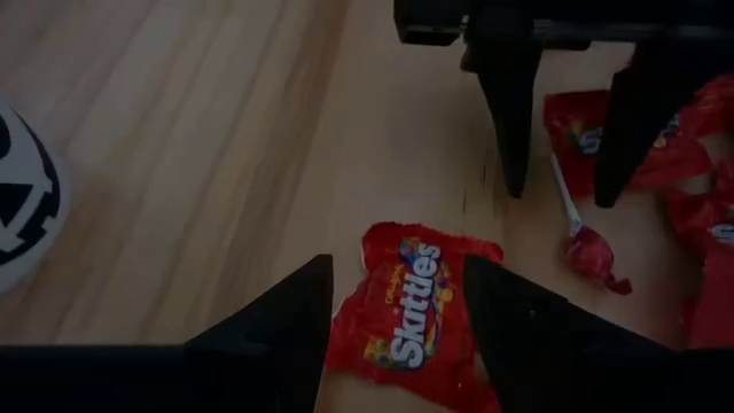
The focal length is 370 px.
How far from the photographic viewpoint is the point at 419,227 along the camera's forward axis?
0.188 m

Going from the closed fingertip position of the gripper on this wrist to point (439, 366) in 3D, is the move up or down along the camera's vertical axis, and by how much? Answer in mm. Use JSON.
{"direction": "down", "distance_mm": 48}

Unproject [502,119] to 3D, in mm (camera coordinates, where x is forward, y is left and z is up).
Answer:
(174, -63, 43)

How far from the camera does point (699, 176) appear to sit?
0.209m

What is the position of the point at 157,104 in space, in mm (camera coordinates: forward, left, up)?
(232, 134, 66)

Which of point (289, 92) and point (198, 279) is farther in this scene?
point (289, 92)

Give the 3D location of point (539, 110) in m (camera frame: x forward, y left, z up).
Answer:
(0.233, -0.107, 0.063)

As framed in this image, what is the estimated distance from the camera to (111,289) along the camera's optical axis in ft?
0.595

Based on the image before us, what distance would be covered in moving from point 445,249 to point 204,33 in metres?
0.225

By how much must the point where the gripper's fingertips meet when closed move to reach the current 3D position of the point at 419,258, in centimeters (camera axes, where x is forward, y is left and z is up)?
(6.6, -1.3, -0.4)

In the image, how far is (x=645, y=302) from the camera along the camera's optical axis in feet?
0.591

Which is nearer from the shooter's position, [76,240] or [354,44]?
[76,240]

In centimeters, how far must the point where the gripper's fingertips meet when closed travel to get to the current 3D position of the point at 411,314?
6.1

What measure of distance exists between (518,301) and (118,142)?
239 millimetres

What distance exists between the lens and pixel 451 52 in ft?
0.835

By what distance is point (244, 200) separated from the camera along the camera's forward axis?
0.668 feet

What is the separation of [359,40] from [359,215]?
0.440 feet

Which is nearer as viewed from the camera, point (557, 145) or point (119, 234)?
point (119, 234)

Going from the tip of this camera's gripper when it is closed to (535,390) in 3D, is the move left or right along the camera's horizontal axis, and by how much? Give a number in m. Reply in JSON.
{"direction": "right", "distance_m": 0.022}

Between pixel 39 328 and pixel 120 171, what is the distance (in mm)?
88

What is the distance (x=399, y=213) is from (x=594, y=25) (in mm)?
121

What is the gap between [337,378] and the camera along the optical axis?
165 mm

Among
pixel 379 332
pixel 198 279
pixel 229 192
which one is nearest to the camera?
pixel 379 332

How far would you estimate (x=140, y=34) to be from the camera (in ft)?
0.853

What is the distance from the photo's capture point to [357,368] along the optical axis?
16.3cm

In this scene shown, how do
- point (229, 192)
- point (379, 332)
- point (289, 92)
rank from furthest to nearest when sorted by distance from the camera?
point (289, 92), point (229, 192), point (379, 332)

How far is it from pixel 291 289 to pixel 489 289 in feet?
0.151
